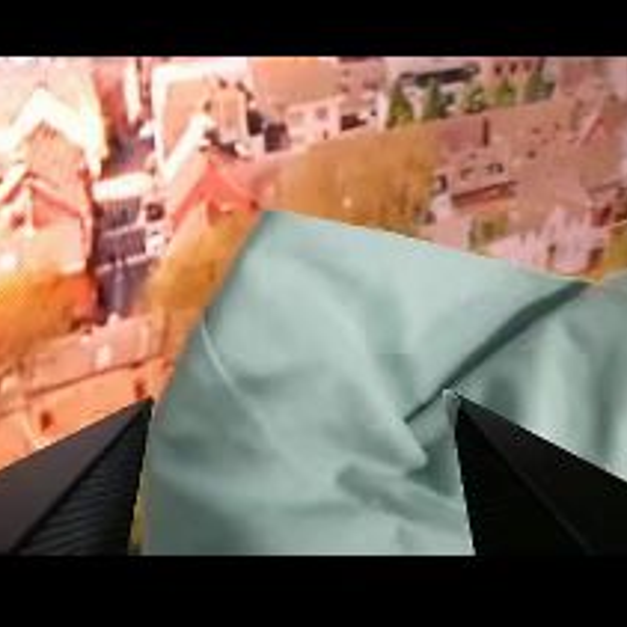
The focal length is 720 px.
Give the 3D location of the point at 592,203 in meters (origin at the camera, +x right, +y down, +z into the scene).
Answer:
(0.118, -0.046, 0.304)

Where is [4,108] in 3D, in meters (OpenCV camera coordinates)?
(-0.070, -0.046, 0.160)

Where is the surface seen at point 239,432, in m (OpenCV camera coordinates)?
(-0.022, 0.035, 0.208)

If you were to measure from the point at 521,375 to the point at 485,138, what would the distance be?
0.281ft

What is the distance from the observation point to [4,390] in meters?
0.181

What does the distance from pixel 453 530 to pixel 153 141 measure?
0.156 meters

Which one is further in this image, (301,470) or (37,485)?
(301,470)

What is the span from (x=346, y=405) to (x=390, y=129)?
0.089 metres

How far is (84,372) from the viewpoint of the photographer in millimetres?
192

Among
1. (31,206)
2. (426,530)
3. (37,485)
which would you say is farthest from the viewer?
(426,530)

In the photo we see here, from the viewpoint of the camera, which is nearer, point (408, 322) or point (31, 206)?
point (31, 206)

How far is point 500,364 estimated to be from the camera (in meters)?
0.262

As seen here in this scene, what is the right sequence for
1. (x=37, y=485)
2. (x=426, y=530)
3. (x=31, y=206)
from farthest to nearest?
1. (x=426, y=530)
2. (x=31, y=206)
3. (x=37, y=485)

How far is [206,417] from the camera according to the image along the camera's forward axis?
0.203 m

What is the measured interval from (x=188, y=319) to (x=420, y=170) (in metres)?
0.095

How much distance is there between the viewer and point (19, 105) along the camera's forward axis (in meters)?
0.161

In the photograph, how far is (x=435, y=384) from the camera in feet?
0.855

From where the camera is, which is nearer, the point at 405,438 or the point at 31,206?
the point at 31,206

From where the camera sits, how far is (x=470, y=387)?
258 mm

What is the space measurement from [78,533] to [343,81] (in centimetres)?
16.1

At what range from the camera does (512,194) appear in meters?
0.273

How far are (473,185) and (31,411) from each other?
0.549 ft

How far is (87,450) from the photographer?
9.6cm
